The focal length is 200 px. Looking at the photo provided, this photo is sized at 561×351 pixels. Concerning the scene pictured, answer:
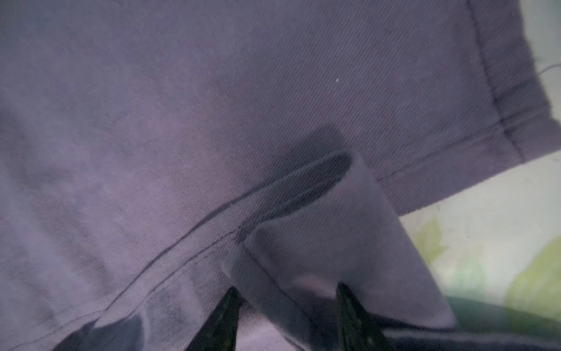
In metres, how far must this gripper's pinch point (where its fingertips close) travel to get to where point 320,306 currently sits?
0.02

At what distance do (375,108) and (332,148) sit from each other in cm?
2.3

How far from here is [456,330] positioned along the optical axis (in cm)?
9.5

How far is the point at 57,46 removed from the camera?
9.6cm

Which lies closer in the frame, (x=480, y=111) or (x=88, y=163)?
(x=480, y=111)

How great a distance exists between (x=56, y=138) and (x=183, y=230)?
8.1 centimetres

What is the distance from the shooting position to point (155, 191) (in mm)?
104

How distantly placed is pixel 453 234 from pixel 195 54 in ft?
0.46

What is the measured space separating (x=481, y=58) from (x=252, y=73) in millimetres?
90

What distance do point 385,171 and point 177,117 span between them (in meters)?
0.10

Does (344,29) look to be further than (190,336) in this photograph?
No

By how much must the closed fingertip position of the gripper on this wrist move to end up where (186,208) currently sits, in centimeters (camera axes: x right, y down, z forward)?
(-5.1, -3.6, 0.9)

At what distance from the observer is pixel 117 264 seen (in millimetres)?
114

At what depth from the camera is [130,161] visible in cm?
10.2

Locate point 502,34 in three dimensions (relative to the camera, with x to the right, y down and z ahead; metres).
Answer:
(0.081, -0.050, 0.073)

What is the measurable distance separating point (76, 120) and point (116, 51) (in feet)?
0.13

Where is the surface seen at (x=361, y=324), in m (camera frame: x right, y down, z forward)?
(0.028, 0.047, 0.068)

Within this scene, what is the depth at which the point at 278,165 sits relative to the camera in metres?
0.10

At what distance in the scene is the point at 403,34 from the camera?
77 millimetres

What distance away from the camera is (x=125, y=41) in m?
0.09

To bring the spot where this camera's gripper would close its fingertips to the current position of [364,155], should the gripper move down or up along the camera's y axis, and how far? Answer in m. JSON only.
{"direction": "up", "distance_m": 0.061}

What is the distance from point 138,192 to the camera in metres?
0.10

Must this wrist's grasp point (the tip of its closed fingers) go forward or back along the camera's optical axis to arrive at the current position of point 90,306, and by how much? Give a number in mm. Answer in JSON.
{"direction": "forward", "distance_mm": 27}

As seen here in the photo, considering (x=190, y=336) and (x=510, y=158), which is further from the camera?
(x=190, y=336)

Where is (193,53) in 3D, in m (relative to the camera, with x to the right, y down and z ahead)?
(-0.040, -0.053, 0.089)
